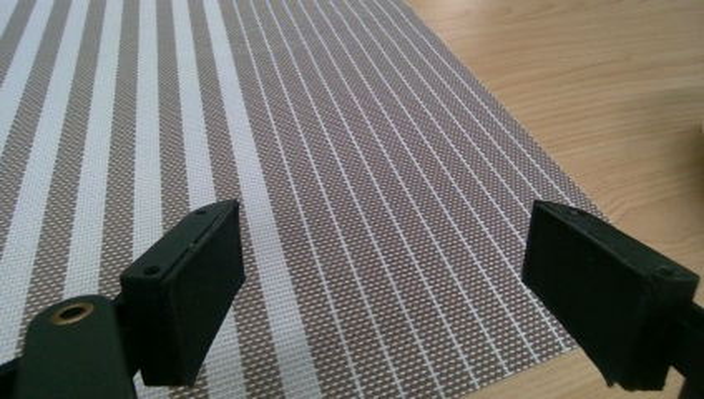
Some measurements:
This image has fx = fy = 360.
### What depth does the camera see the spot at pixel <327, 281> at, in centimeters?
14.0 cm.

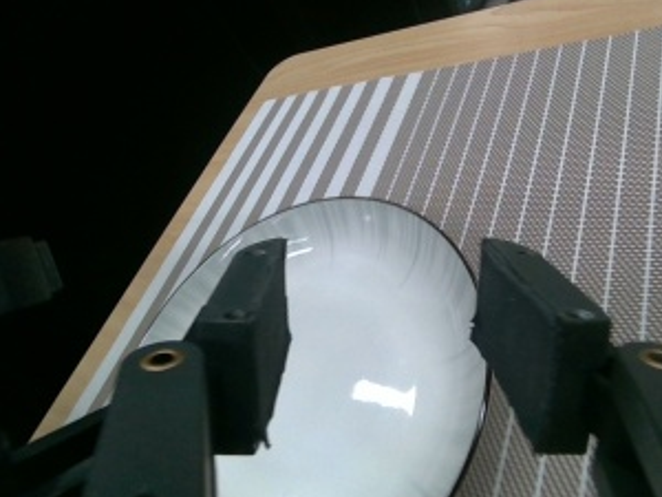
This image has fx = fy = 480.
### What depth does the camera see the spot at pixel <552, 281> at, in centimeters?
8.0 cm.

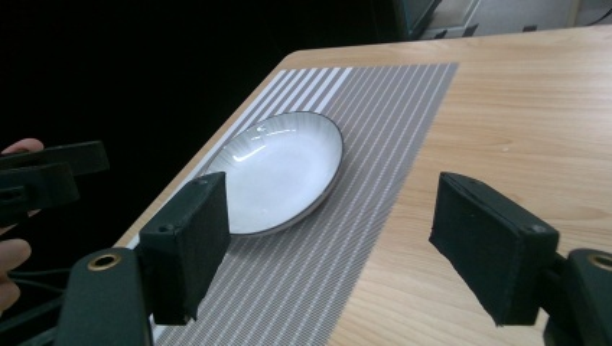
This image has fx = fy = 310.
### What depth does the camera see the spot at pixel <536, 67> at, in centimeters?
33.5 cm.

